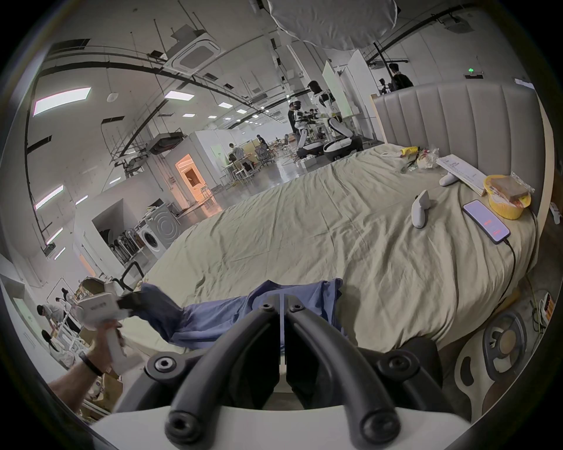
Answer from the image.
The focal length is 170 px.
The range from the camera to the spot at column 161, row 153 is 6.25m.
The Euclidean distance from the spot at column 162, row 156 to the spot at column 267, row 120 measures 5.34m.
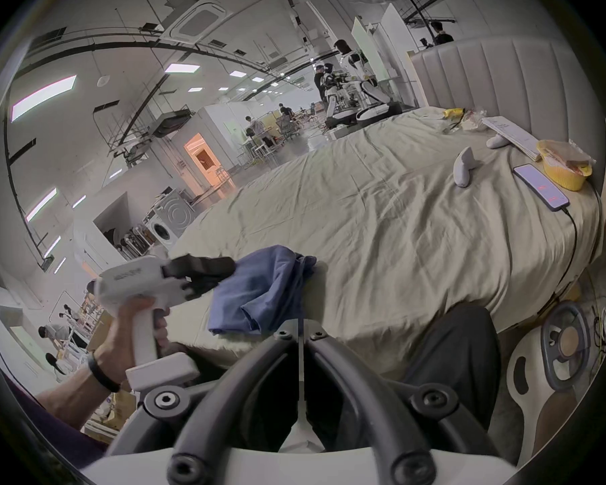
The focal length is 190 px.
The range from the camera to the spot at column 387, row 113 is 2.16m.
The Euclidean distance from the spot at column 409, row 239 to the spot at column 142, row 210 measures 8.09m.
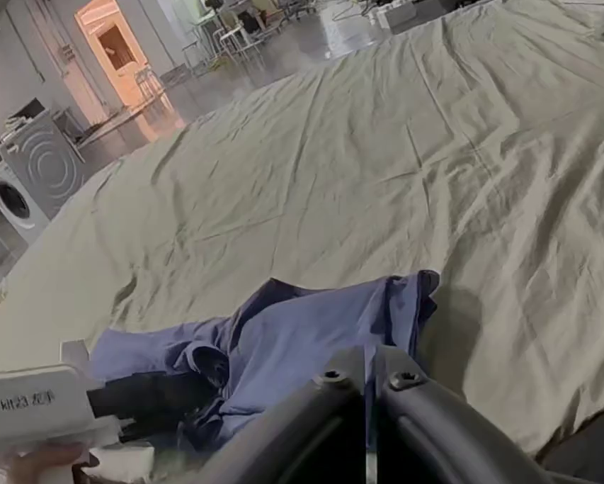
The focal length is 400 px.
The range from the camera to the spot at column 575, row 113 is 0.42m.
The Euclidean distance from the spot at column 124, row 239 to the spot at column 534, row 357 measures 0.76m.
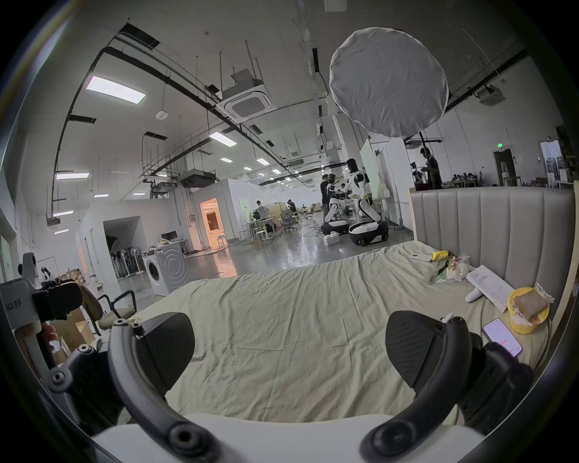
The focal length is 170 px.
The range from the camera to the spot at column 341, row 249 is 3.08m.
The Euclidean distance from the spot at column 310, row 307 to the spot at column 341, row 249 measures 2.57m.
